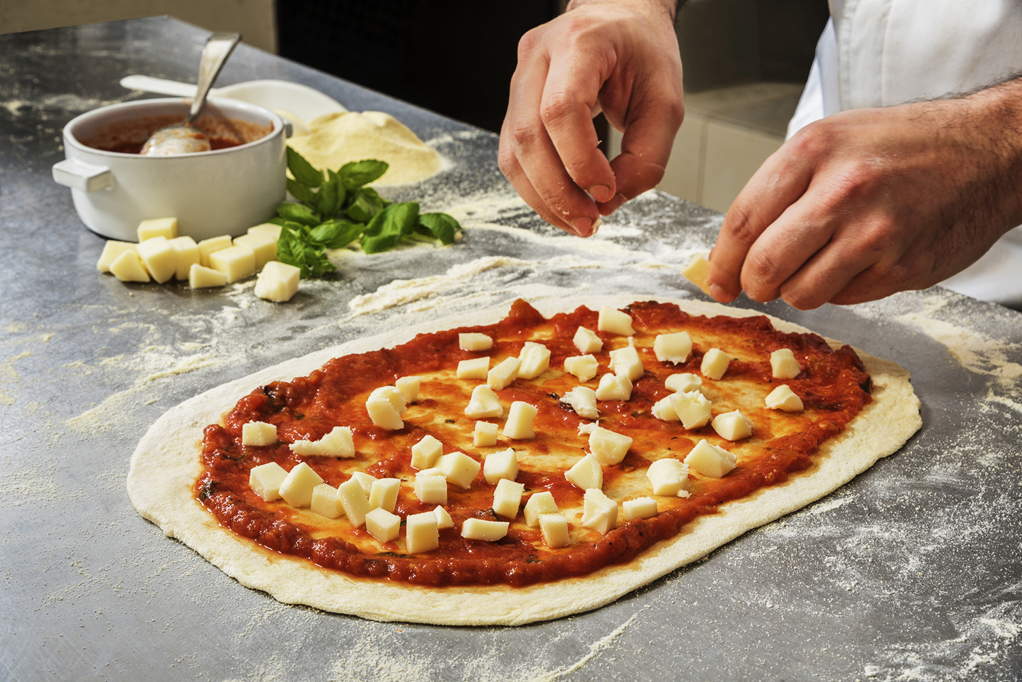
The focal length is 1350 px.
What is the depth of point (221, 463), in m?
0.651
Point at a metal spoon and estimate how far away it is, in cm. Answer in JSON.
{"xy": [206, 79], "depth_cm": 89.2}
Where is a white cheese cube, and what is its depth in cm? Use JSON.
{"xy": [327, 445], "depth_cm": 65.7}
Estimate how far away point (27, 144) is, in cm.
102.2
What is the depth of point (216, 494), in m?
0.631
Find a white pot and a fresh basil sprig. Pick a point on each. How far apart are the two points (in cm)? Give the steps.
White pot: at (174, 177), depth ≈ 82.3 cm
Fresh basil sprig: at (347, 214), depth ≈ 89.3 cm
Difference in the image plane ≈ 9.9 cm
Depth difference = 89.3 − 82.3 = 7.0 cm
Total distance = √(difference in the image plane² + depth difference²) = √(9.9² + 7.0²) = 12.1 cm
